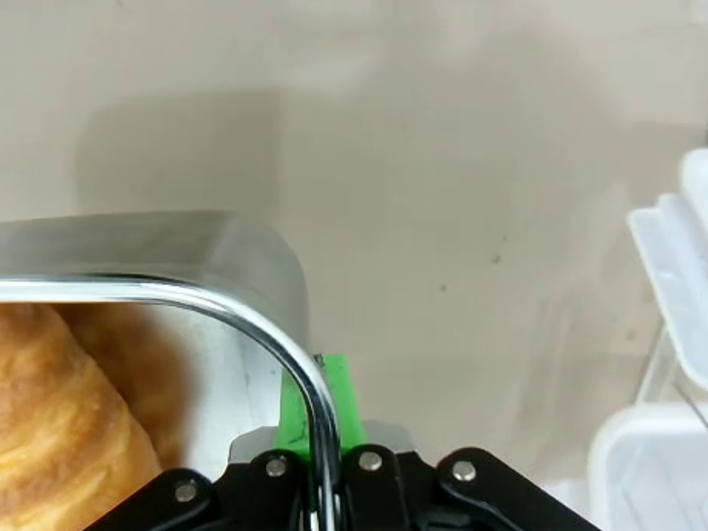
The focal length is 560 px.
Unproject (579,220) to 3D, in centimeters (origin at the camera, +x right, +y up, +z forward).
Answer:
(9.6, 1.9, 22.5)

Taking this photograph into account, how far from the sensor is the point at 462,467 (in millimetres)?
102

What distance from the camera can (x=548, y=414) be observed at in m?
0.267

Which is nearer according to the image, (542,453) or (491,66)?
(491,66)

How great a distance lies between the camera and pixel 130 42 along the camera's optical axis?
0.201m

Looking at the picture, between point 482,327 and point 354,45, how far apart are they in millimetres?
133

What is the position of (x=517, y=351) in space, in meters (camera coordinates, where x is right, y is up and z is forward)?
(0.077, -0.040, 0.252)

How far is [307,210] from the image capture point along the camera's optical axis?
0.228m

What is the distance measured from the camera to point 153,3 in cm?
19.5

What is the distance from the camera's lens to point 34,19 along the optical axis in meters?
0.196

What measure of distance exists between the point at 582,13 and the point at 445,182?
3.51 inches

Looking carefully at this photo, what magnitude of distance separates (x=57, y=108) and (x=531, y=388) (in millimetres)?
254

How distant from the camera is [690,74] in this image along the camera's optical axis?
19.7 centimetres

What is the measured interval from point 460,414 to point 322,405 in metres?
0.172

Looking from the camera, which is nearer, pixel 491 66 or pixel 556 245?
pixel 491 66

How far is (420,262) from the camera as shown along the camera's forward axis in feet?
0.773

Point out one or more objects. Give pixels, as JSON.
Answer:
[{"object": "bread", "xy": [20, 424]}]

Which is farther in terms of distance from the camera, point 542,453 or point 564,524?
point 542,453
